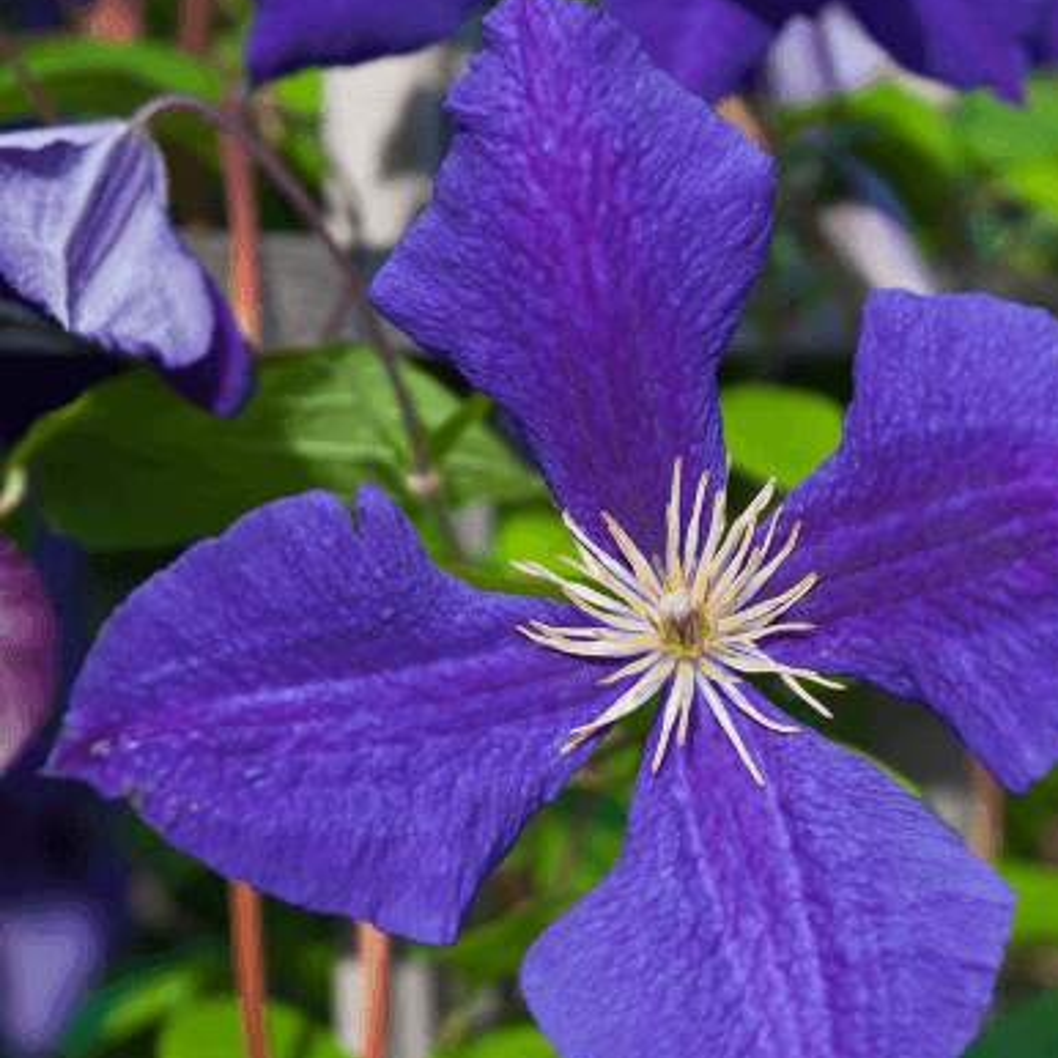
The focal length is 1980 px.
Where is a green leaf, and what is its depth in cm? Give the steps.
Location: (248, 456)
Edges: (12, 461), (483, 428)
Span in the image = sqrt((483 - 12)^2 + (461 - 428)^2) = 472 px
Actual span ≈ 5.2 cm
Depth = focal length * actual span / span in the image = 1980 * 5.2 / 472 = 21.8 cm
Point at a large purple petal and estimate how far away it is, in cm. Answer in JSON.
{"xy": [587, 256], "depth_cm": 17.9}
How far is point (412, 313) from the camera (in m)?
0.178
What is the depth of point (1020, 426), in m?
0.173
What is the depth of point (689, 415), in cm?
18.5
